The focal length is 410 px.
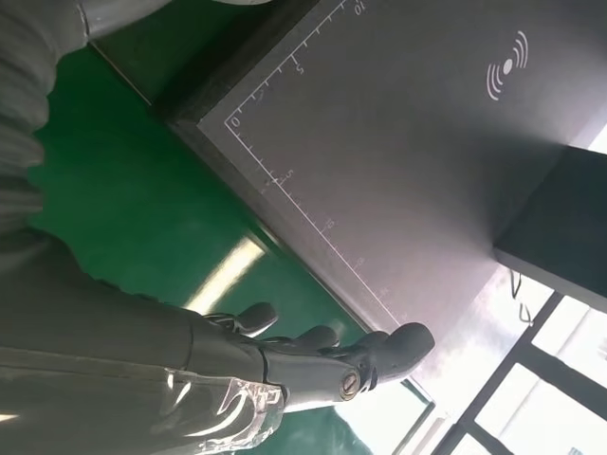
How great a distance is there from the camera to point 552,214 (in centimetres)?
31.9

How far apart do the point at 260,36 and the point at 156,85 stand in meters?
0.048

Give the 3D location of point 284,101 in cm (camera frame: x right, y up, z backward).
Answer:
(-0.8, 5.4, -17.7)

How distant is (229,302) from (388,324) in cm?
11.2

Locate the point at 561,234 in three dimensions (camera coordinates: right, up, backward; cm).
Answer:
(20.2, -0.6, -30.8)

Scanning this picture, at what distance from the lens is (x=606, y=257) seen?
0.287 m

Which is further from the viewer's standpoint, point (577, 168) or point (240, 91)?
point (577, 168)

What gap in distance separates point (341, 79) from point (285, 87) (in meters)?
0.031

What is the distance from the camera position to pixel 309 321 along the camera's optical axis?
0.298m

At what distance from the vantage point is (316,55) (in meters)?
0.178

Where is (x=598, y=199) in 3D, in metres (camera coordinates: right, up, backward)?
(0.232, 0.022, -0.307)

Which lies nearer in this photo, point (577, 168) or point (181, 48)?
point (181, 48)

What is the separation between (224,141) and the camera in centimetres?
16.7

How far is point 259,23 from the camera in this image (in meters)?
0.169

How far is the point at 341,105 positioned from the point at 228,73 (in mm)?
58

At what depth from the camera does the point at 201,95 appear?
0.161 metres

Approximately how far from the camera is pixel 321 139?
0.195m

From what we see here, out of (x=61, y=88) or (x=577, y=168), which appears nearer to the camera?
(x=61, y=88)

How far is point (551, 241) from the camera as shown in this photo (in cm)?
31.0

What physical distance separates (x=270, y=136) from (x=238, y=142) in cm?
1.6
